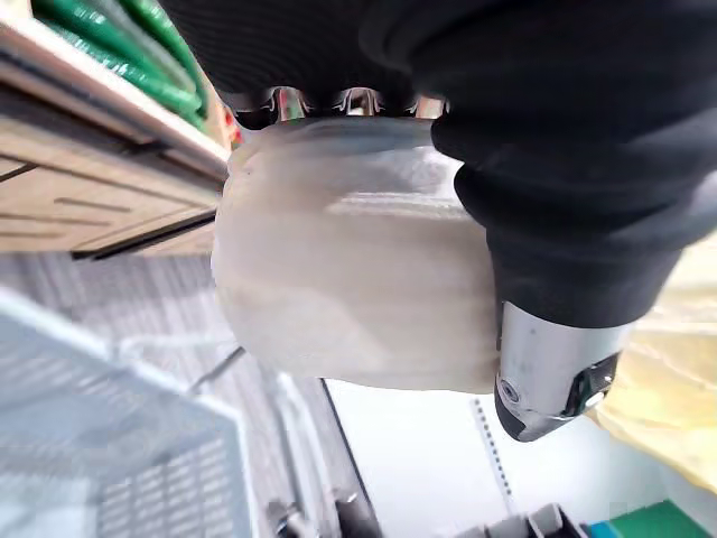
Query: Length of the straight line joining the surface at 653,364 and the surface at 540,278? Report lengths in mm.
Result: Looks like 137 millimetres.
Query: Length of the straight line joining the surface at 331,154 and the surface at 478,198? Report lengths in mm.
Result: Looks like 55 millimetres.
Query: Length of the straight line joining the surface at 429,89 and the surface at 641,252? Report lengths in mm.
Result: Looks like 49 millimetres.
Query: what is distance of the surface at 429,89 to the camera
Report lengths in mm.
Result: Roughly 63 millimetres from the viewpoint.
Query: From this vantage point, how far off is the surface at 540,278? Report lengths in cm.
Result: About 8 centimetres from the camera.
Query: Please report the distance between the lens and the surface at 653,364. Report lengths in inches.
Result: I'd say 6 inches.
